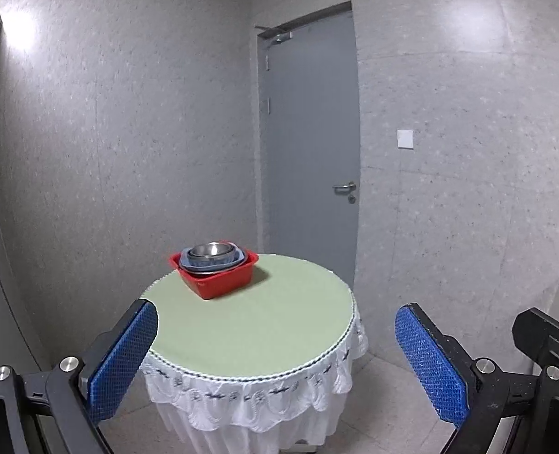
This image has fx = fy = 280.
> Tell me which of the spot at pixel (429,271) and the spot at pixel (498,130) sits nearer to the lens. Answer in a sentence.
That would be the spot at pixel (498,130).
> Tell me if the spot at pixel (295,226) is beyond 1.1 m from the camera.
yep
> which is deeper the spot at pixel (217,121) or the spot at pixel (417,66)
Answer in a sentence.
The spot at pixel (217,121) lies farther out.
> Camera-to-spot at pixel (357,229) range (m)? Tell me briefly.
Roughly 1.7 m.
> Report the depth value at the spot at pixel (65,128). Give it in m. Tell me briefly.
Approximately 1.2 m.
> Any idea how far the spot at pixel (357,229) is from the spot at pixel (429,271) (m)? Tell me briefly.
Straight line: 0.5 m.
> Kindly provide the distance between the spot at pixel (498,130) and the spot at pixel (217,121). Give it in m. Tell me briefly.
Roughly 1.8 m in a straight line.
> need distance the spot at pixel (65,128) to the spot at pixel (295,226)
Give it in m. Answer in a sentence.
I'd say 1.7 m.
